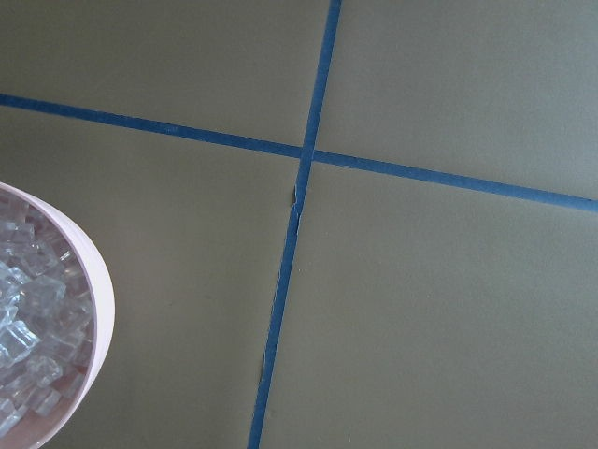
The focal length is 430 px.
the spot at pixel [245, 181] observed depth ... 38.2 cm
the spot at pixel [113, 224] vs the spot at pixel [108, 338] farther ... The spot at pixel [113, 224]
the spot at pixel [94, 121] z-depth ... 38.3 cm
Distance (the spot at pixel [245, 181], the spot at pixel [108, 338]) ... 16.5 cm
dist the spot at pixel [79, 100] to the spot at pixel [94, 121] ... 2.3 cm
sensor-to-spot at pixel [79, 100] distance ... 38.3 cm
